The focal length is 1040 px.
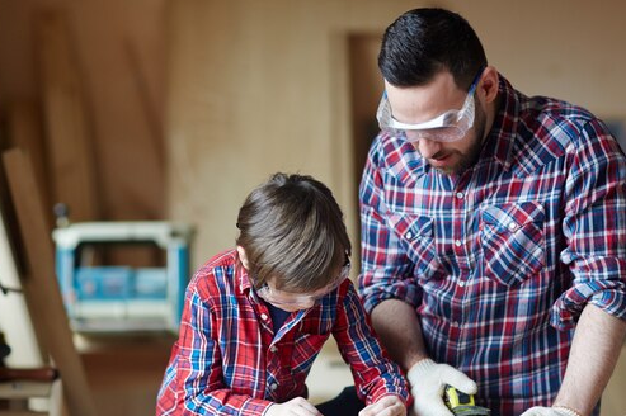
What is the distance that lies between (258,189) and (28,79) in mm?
3691

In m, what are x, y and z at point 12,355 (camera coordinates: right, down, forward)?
(-1.14, 0.56, 3.94)

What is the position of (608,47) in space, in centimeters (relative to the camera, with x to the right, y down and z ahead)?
(171, -93, 604)

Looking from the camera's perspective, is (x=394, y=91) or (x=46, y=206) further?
(x=46, y=206)

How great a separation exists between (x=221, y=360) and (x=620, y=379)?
3755 mm

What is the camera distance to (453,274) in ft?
7.81

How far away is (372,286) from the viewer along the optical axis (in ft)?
8.20

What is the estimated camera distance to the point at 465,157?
2237 mm

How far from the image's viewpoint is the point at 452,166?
7.36 feet

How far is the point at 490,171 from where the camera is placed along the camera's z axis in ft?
7.55

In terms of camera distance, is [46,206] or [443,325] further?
[46,206]

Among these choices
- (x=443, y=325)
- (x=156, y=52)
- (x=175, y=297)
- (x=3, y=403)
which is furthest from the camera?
(x=156, y=52)

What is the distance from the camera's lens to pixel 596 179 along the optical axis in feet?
7.20

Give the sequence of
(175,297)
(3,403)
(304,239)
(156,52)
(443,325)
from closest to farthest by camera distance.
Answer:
1. (304,239)
2. (443,325)
3. (3,403)
4. (175,297)
5. (156,52)

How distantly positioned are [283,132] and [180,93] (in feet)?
1.87

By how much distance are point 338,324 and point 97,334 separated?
2.57 metres

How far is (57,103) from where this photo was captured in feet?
17.3

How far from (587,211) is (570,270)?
0.54 feet

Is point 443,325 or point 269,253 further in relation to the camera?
point 443,325

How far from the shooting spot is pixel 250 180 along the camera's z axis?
213 inches

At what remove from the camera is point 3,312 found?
3.96 metres

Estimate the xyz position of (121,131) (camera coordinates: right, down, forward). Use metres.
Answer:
(-1.03, -0.41, 5.60)

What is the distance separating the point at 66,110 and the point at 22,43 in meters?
0.51
